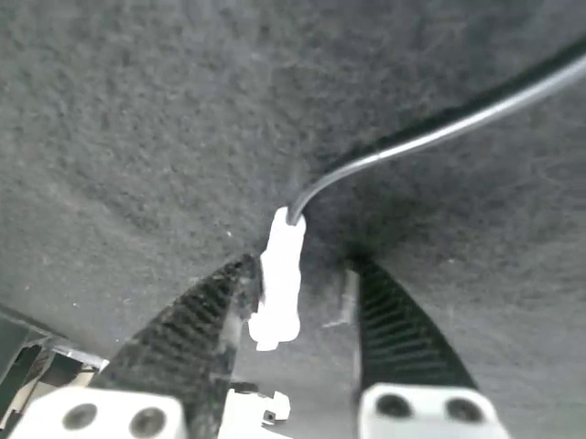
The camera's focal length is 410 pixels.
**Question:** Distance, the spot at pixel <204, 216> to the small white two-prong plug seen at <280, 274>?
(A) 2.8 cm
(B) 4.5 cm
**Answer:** A

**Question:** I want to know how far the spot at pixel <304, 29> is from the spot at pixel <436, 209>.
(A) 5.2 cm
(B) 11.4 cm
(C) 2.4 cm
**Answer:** A

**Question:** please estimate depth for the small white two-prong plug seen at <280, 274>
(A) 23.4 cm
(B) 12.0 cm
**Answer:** B

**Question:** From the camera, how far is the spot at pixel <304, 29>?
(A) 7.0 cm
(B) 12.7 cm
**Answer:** A

